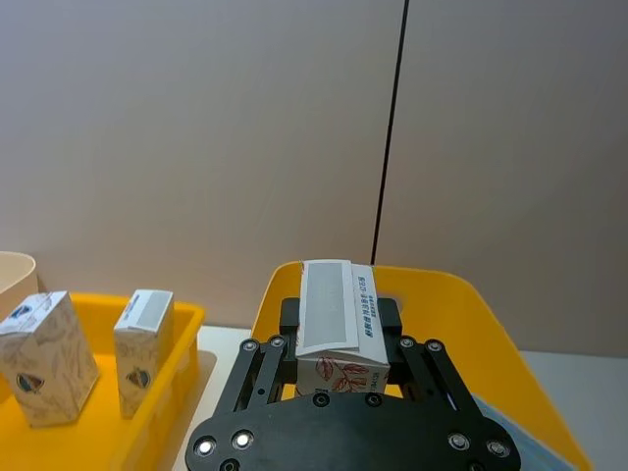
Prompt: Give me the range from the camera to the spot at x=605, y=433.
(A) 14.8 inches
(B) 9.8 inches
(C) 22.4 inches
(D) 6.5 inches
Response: (A)

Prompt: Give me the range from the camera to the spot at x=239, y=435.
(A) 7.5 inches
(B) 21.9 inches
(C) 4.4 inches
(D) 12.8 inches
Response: (C)

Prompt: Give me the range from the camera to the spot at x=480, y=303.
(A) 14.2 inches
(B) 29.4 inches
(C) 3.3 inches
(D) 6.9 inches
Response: (A)

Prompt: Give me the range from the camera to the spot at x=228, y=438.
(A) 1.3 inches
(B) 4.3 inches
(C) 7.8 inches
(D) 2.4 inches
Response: (B)

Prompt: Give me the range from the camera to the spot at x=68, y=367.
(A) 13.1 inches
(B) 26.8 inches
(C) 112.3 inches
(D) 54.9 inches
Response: (A)

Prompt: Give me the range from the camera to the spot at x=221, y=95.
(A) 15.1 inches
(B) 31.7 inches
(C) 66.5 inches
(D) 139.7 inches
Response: (A)

